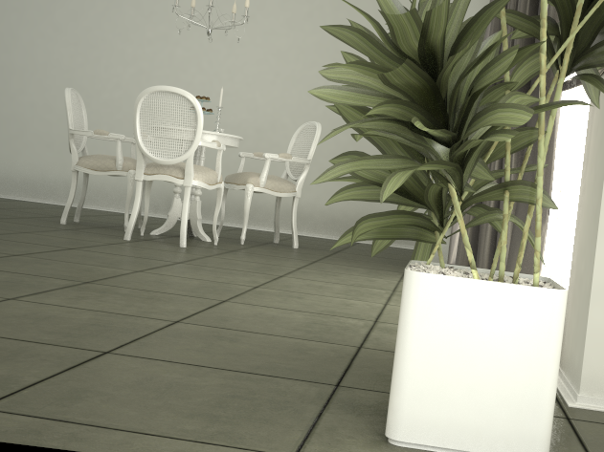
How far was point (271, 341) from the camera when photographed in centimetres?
270

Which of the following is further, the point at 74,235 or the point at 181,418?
the point at 74,235

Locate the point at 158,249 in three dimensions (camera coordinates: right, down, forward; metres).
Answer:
(-0.89, 0.15, 5.39)

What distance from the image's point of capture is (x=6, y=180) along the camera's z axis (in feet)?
30.8

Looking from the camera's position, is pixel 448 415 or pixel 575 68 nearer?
pixel 448 415

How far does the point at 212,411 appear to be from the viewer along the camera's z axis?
1.83m

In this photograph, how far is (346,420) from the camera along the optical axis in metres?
1.86

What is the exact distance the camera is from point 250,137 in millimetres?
8934

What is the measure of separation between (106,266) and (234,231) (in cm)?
394

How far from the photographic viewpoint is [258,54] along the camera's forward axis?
8.89m

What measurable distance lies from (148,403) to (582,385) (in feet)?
3.78

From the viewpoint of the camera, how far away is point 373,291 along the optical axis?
4.40 meters

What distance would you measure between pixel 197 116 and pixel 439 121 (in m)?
4.19

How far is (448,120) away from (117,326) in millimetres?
1454

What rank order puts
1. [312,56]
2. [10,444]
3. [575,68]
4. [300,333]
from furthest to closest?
[312,56] → [300,333] → [575,68] → [10,444]

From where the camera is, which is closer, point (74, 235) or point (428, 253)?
point (428, 253)

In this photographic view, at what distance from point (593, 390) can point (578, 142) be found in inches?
97.6

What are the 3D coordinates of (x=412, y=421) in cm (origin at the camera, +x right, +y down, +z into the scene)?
(22, 39, 170)

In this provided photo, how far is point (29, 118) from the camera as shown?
30.6 feet

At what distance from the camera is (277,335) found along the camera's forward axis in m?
2.81

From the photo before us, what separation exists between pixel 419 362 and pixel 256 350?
0.92 meters

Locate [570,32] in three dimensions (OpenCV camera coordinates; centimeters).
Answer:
(63, -45, 192)

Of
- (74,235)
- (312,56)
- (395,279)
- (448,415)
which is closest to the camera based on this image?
(448,415)
